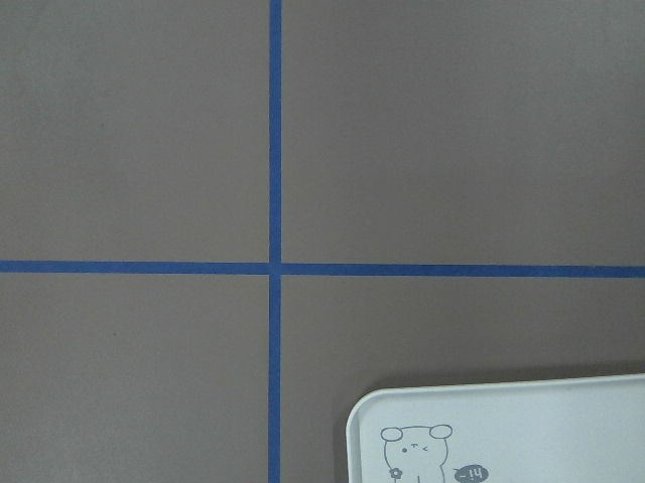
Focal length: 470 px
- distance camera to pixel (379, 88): 393mm
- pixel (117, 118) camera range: 391mm
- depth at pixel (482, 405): 393mm
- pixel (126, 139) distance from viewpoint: 391mm
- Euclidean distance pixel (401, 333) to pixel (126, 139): 282mm
